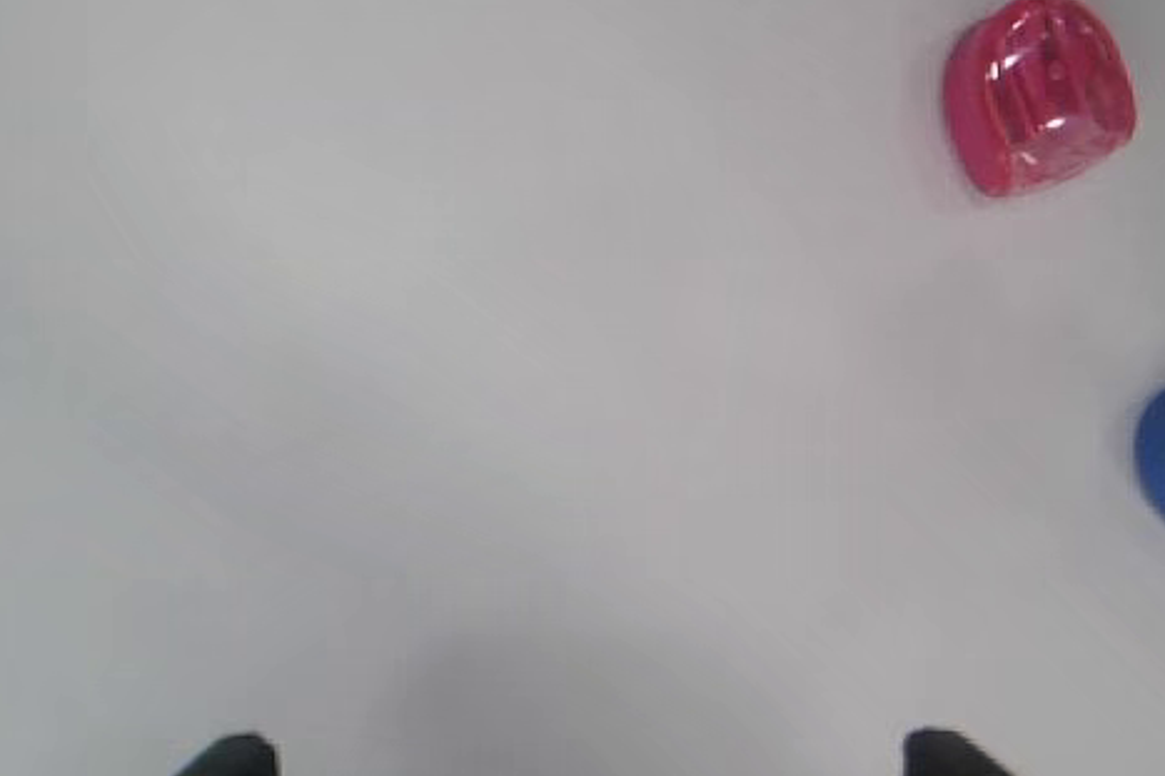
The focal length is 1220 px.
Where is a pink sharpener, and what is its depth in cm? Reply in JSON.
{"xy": [1041, 103], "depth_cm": 27.5}
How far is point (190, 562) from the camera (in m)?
0.271
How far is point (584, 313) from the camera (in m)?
0.279
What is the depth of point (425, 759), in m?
0.284
